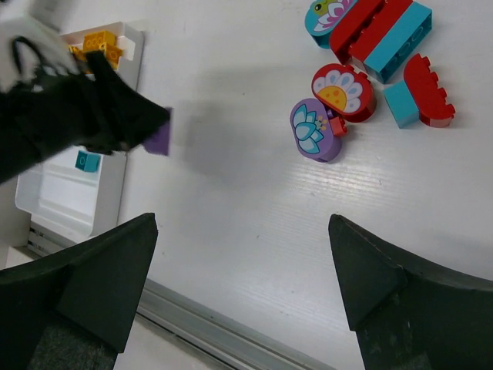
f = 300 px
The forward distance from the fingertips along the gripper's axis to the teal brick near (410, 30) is 7 inches.
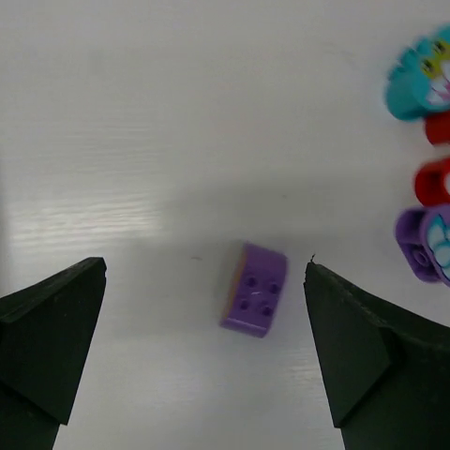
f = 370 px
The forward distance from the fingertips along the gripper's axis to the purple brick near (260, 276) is 2 inches.
